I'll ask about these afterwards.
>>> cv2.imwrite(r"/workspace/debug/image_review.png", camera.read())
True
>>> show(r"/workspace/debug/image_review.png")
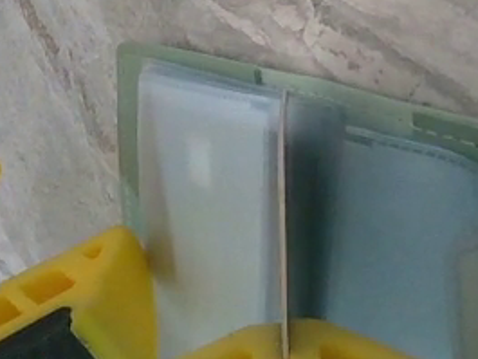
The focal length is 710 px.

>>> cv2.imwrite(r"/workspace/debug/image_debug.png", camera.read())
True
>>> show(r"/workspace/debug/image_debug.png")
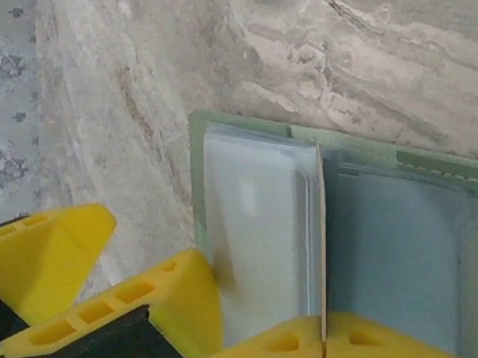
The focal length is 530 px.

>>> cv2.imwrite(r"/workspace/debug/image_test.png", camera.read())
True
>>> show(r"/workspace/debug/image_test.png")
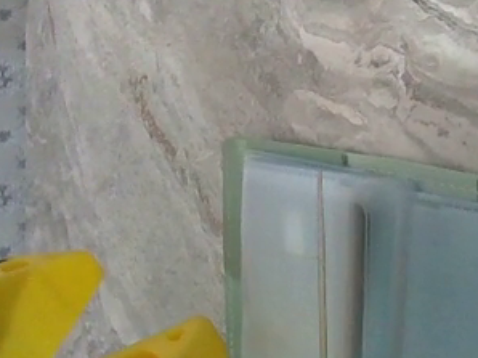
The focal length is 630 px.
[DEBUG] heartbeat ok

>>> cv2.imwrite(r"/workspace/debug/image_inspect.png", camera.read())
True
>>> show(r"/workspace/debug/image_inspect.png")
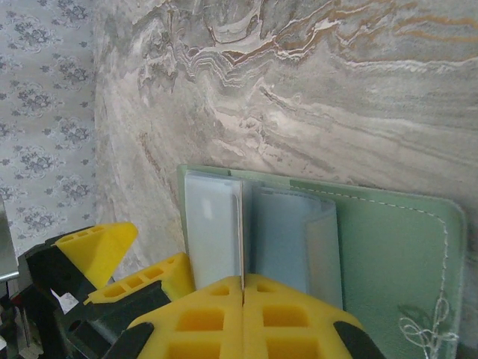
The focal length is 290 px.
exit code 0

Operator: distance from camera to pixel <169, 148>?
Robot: 23.3 cm
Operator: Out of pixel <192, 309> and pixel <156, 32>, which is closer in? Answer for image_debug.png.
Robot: pixel <192, 309>
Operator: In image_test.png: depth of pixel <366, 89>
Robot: 15.1 cm
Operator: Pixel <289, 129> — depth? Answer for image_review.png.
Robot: 13.3 cm
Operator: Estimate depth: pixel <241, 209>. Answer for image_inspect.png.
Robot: 12.0 cm
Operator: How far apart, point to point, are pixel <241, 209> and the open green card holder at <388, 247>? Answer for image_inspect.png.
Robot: 5.6 cm
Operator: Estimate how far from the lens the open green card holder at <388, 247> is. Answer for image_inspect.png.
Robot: 8.7 cm
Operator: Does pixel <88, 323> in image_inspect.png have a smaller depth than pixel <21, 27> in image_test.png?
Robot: yes
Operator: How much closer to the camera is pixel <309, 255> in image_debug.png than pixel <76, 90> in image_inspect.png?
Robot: 44.2 cm
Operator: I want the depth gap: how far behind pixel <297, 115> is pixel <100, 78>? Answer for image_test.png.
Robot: 18.7 cm
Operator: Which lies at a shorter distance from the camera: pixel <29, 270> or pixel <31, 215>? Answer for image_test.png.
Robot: pixel <29, 270>
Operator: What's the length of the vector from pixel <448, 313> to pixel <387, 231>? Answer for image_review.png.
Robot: 1.7 cm
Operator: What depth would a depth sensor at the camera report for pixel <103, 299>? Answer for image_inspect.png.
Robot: 14.9 cm
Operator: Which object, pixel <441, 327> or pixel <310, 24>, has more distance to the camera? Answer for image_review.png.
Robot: pixel <310, 24>
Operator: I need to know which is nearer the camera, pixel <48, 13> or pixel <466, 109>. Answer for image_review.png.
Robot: pixel <466, 109>
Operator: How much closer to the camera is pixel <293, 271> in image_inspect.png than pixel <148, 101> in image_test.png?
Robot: 19.1 cm
